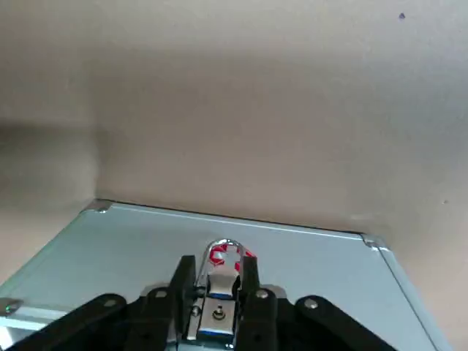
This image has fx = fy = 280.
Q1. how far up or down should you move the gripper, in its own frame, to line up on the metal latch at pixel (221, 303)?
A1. Down 0.008 m.

